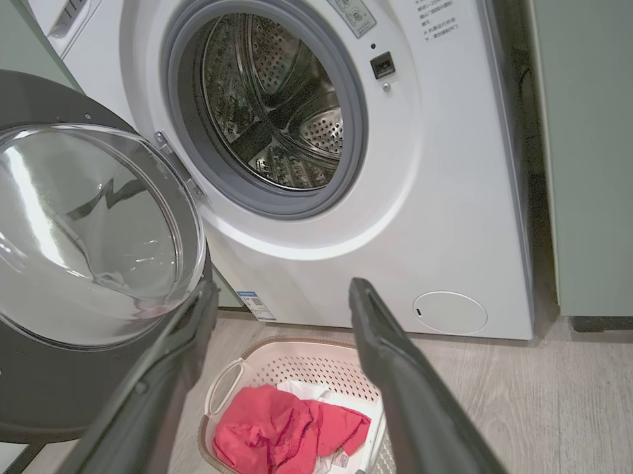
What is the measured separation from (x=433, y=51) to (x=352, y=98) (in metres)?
0.100

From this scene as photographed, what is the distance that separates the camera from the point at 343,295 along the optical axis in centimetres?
62.4

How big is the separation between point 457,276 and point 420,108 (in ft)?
0.835

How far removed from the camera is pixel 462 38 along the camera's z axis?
11.85 inches

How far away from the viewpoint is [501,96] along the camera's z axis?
0.326 metres

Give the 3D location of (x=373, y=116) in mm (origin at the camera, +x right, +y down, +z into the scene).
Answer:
(68, -145, 397)

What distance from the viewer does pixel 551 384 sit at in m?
0.489

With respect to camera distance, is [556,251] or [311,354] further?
[311,354]

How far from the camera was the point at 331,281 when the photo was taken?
612 millimetres

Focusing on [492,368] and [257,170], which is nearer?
[492,368]

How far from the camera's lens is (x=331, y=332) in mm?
730

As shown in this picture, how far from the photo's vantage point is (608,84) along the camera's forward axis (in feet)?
0.961

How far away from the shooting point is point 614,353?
1.606 feet

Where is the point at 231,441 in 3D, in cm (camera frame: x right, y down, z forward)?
(-11.9, 29.1, 44.4)

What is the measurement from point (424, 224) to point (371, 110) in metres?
0.167

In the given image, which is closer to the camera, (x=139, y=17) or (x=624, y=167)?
(x=624, y=167)

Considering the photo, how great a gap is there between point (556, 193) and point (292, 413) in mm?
462
